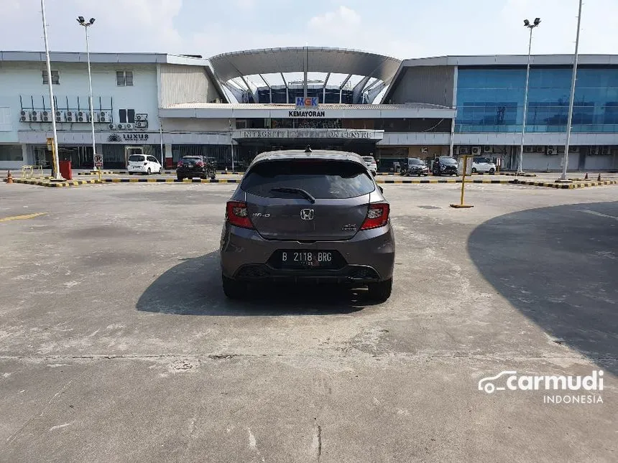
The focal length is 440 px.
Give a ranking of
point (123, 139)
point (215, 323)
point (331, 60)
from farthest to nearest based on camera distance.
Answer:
point (331, 60) → point (123, 139) → point (215, 323)

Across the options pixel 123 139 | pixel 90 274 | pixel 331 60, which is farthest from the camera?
pixel 331 60

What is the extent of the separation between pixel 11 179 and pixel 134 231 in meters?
22.8

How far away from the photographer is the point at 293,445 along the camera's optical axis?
2570 mm

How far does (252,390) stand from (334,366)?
0.73 metres

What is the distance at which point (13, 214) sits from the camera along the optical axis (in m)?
12.6

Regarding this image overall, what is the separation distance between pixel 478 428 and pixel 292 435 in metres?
1.18

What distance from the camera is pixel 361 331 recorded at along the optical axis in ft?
14.0

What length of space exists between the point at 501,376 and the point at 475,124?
55355mm

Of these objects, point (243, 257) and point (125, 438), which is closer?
point (125, 438)

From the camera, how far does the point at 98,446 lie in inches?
101

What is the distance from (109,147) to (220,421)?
181ft

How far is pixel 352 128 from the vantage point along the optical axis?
5256 cm

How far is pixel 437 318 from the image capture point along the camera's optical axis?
470cm

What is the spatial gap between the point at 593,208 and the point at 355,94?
62.0m

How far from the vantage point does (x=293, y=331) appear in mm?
4281

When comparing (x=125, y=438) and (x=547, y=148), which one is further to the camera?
(x=547, y=148)

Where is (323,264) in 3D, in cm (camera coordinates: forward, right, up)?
(465, 15, -35)

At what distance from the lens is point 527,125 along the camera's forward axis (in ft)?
174

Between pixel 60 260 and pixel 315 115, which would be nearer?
pixel 60 260

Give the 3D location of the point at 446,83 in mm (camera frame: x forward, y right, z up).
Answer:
(54562, 17178, 18479)

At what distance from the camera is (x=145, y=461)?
2.44 meters

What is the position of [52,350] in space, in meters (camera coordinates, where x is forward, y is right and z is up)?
(3.84, -2.25, -1.05)
